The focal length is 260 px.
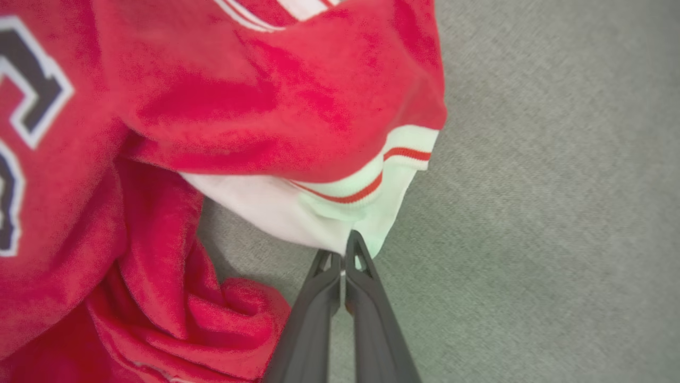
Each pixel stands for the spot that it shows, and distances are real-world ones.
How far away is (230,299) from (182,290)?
2.2 cm

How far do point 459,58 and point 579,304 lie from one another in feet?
0.444

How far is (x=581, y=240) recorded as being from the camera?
0.125 meters

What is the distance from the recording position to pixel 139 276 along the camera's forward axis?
104 mm

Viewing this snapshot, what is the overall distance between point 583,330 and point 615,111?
113 millimetres

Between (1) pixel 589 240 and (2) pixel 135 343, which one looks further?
(1) pixel 589 240

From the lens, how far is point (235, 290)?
122 millimetres

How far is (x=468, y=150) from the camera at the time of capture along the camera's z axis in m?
0.125

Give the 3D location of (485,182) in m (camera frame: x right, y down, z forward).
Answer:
(0.070, -0.004, 0.125)

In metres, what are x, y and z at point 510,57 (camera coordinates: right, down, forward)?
(0.085, -0.066, 0.127)

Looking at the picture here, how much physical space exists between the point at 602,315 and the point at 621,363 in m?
0.031

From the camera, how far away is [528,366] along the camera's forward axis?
12.6 centimetres

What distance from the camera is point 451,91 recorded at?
12.5 centimetres

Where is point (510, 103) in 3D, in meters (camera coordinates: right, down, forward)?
(0.084, -0.043, 0.126)

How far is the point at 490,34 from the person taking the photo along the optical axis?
0.127 m

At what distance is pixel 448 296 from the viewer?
125mm

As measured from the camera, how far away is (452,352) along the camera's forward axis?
4.96 inches

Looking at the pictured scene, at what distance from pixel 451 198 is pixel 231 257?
0.110 m

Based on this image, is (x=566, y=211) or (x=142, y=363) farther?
(x=566, y=211)

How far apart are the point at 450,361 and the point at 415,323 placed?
2.6cm
